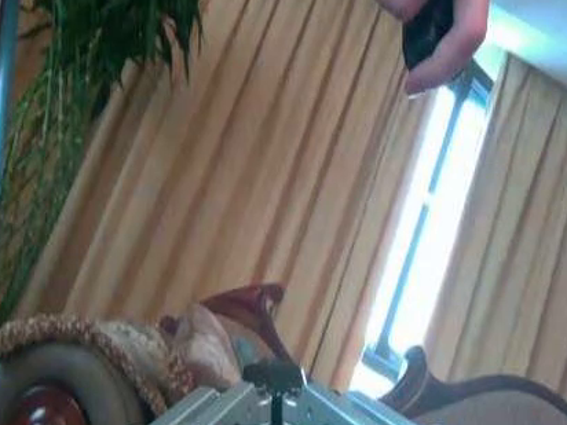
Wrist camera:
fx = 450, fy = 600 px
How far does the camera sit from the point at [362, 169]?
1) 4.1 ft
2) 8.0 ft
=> 2
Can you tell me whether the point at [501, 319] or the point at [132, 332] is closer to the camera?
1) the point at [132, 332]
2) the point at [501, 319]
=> 1
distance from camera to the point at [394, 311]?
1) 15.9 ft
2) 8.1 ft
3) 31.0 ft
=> 2
